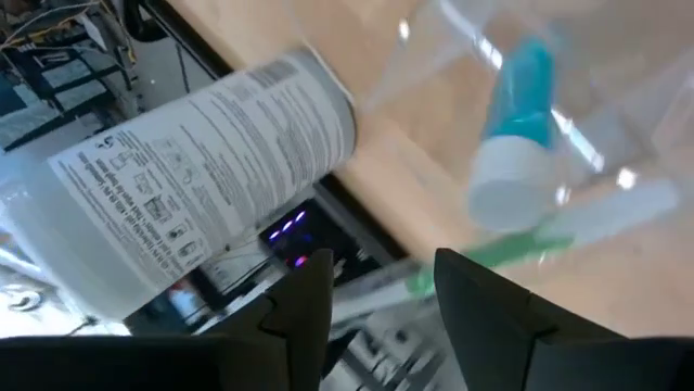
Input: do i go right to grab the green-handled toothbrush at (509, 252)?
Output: Yes.
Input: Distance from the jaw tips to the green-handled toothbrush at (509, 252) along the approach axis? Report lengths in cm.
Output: Around 0.9 cm forward.
